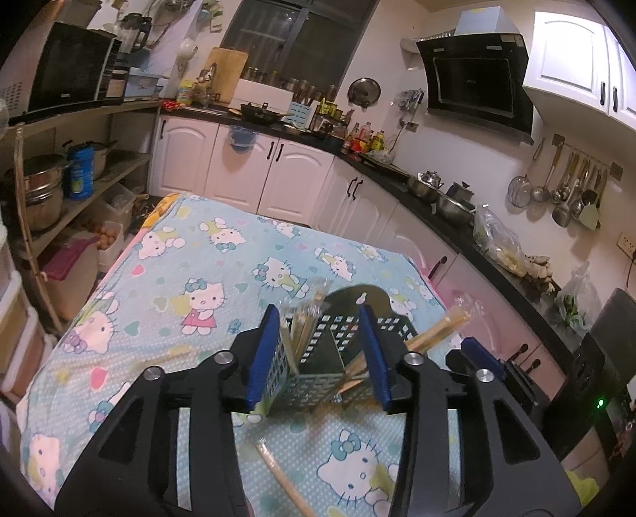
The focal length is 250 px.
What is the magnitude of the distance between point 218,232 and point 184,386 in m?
0.497

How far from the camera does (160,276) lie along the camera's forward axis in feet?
1.144

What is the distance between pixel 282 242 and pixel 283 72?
6.257 feet

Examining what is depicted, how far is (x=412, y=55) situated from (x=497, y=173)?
163.0 centimetres

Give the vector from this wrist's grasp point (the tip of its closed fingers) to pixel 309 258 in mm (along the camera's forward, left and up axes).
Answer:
(445, 18, 23)

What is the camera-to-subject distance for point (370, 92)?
71.30 inches

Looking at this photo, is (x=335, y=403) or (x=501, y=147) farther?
(x=501, y=147)

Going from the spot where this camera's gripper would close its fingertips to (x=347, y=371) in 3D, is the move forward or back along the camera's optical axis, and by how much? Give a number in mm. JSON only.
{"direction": "forward", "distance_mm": 81}

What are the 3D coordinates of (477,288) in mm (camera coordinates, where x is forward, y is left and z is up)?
(588, -456, -99)

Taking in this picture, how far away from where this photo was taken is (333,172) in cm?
160.5

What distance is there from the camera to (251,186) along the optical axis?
159.3 centimetres

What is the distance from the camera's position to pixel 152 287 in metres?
0.322

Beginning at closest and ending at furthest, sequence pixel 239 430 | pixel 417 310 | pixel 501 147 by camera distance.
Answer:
pixel 239 430 < pixel 417 310 < pixel 501 147

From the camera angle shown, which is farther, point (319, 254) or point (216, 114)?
point (216, 114)

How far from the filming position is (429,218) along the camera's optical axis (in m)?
0.787

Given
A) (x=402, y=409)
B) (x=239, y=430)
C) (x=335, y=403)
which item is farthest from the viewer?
(x=335, y=403)

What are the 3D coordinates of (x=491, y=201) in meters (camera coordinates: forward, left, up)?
(1.042, -0.927, 0.278)

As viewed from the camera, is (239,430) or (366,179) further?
(366,179)

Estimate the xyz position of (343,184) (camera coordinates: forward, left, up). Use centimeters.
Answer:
(146.4, -16.0, 42.5)

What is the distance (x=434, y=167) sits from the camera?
1.451 m

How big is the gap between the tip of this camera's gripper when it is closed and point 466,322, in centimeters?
19.5

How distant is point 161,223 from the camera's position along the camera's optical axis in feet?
1.501

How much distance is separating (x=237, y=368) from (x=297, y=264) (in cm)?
45.9

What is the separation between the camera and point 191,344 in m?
0.277

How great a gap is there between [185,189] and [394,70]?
2.084 meters

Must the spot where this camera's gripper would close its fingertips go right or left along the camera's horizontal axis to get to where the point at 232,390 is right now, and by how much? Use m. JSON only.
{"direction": "left", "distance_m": 0.027}

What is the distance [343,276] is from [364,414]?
0.326m
